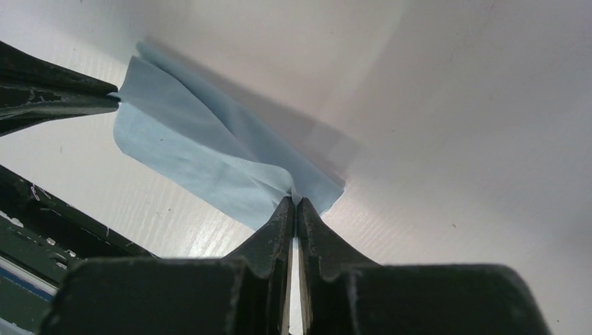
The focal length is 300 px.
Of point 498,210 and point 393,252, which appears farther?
point 393,252

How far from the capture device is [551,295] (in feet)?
0.567

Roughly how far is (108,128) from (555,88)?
9.37 inches

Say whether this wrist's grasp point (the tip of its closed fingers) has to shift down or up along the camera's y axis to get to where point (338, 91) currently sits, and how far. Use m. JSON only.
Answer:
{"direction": "up", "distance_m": 0.055}

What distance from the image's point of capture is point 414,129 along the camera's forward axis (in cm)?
15.2

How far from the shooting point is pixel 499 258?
0.557 ft

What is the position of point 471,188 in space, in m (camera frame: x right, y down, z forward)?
(0.091, 0.011, 0.158)

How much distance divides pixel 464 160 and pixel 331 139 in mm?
69

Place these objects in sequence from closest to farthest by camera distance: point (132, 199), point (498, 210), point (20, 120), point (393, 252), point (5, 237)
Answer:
point (20, 120) < point (498, 210) < point (393, 252) < point (132, 199) < point (5, 237)

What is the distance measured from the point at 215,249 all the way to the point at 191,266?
18.1cm

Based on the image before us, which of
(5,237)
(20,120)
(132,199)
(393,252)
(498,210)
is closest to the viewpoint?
(20,120)

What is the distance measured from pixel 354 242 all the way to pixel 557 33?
140mm

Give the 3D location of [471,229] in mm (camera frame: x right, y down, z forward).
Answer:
(96, 34, 166)

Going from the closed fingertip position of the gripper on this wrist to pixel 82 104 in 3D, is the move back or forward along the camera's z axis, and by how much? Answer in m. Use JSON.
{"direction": "back", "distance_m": 0.027}

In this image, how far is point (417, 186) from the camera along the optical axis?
0.162 m

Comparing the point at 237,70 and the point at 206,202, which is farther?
the point at 206,202

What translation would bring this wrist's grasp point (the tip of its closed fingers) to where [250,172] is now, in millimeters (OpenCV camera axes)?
(-25, -14, 18)

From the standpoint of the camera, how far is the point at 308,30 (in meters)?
0.143

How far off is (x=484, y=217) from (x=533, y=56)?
8.2 centimetres

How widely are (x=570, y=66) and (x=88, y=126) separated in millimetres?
256

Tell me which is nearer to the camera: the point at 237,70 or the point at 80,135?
the point at 237,70

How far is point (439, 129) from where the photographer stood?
150 millimetres

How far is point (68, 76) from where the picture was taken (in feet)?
0.382

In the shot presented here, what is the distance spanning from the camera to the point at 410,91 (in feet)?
0.478

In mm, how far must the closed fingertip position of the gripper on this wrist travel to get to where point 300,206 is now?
22

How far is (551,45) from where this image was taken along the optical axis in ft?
0.422

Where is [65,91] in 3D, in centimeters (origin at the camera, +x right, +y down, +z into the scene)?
(-9.1, -3.0, 11.6)
